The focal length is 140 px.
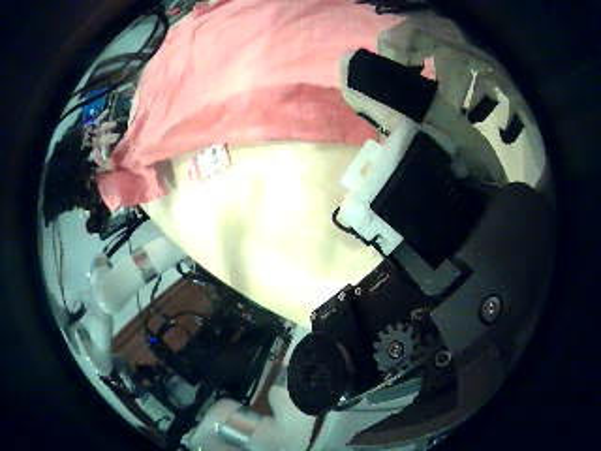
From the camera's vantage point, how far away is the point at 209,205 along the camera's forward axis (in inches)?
7.49

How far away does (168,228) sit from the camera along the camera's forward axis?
11.03 inches

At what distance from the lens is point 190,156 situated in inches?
6.63

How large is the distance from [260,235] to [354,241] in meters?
0.11

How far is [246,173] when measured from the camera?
0.15m

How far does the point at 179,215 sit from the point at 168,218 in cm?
7.4

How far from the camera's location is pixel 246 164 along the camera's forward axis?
14.5 centimetres

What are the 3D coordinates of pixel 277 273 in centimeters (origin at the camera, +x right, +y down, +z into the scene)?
(-2.7, 7.4, 19.4)

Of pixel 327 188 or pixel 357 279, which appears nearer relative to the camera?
pixel 327 188

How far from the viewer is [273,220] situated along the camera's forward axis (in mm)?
162

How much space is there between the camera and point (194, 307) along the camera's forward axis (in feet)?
3.66

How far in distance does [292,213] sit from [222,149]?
115 millimetres

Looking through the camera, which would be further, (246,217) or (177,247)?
(177,247)

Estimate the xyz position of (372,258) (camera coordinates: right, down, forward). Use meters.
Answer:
(0.082, 0.039, 0.138)

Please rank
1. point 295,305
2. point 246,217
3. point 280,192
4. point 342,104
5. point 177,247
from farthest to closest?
point 177,247, point 295,305, point 246,217, point 280,192, point 342,104

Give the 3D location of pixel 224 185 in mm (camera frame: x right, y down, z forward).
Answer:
(-92, -47, 166)

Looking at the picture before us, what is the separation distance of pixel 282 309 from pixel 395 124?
296 millimetres

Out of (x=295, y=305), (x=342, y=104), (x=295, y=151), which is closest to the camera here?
(x=342, y=104)

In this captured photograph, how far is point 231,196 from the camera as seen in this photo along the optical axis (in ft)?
0.55

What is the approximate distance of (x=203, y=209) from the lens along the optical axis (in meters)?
0.20

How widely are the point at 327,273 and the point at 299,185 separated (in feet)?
0.36

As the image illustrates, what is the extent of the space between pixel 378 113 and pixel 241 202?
170 mm
